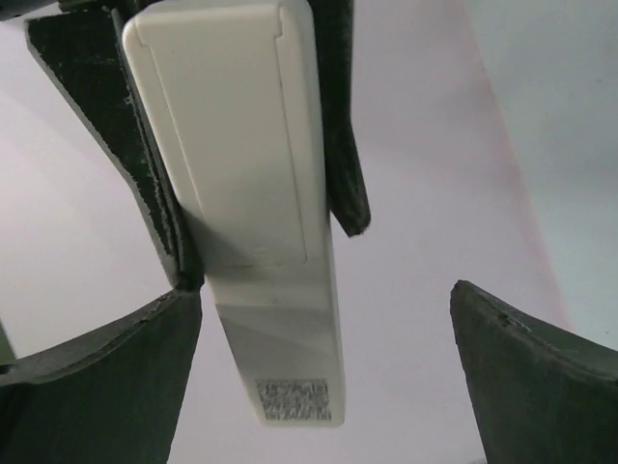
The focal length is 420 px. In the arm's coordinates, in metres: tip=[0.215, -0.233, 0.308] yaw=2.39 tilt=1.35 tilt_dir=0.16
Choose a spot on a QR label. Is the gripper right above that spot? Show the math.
QR label: at (294, 398)
Spot straight below the gripper: right of the picture
Offset right in the picture ~ 0.032 m (as if seen from straight overhead; perspective puts the point's pixel left of the landing spot)
Offset up in the picture ~ 0.010 m
Picture right, in the arm's axes = (cos(yaw), sin(yaw)) = (cos(2.39), sin(2.39)) = (-0.731, 0.683)
Picture up, in the arm's axes = (-sin(yaw), cos(yaw)) = (-0.683, -0.731)
Move = offset right * picture right + offset up * picture up = 0.032 * (-0.731, 0.683) + 0.010 * (-0.683, -0.731) = (-0.030, 0.015) m
Goal = tip + move = (0.215, -0.233) + (-0.030, 0.015) = (0.185, -0.218) m
Distance to move = sqrt((-0.030)**2 + 0.015**2) = 0.034 m
Lined up (within 0.02 m)? 0.034 >= 0.02, so no
